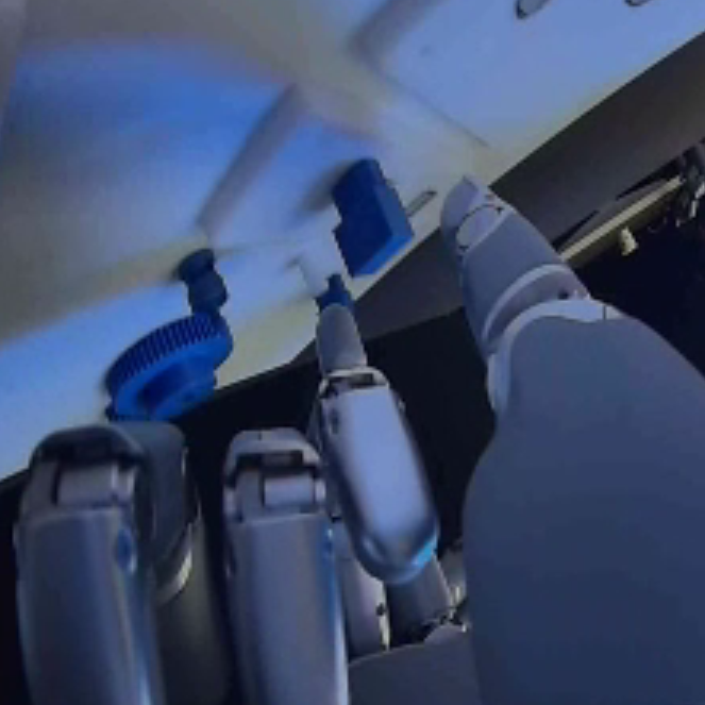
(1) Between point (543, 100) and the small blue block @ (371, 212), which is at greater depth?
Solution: Point (543, 100)
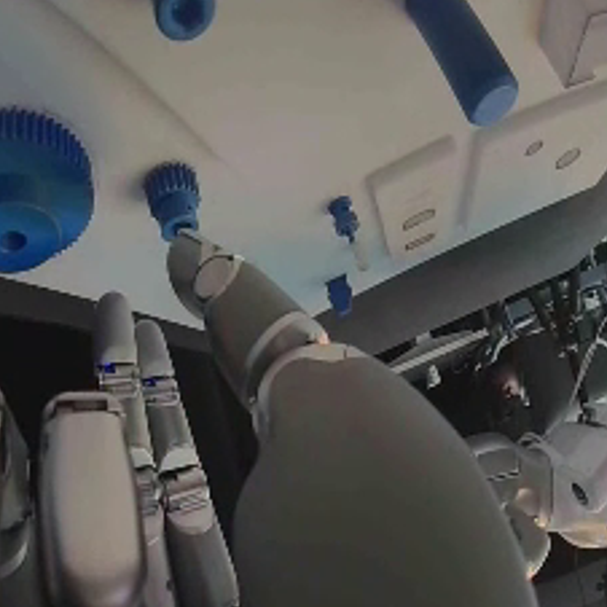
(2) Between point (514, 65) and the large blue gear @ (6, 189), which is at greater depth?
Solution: Point (514, 65)
